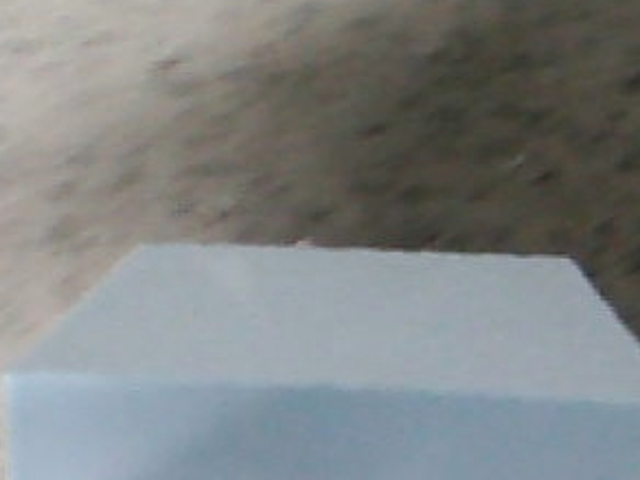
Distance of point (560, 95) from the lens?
about 17 centimeters
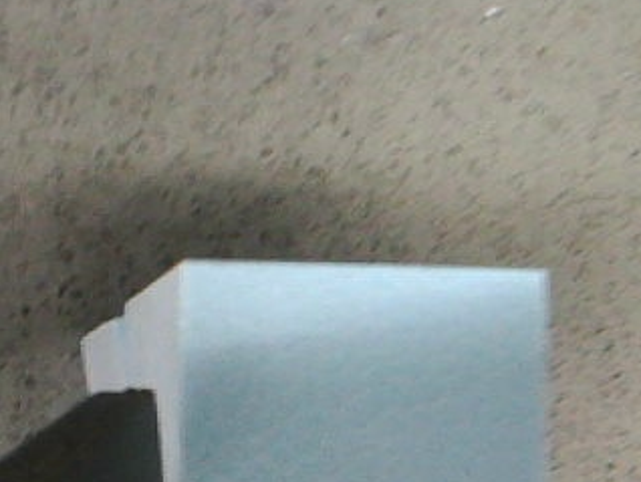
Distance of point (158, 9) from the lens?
about 27 centimeters
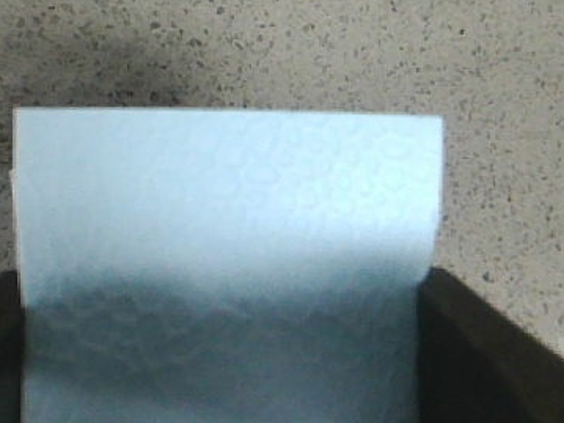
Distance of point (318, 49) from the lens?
about 27 centimeters
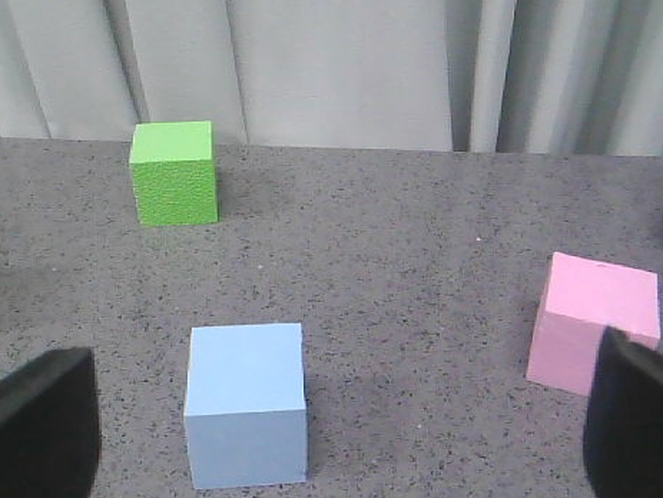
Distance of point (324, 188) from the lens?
about 61 centimeters
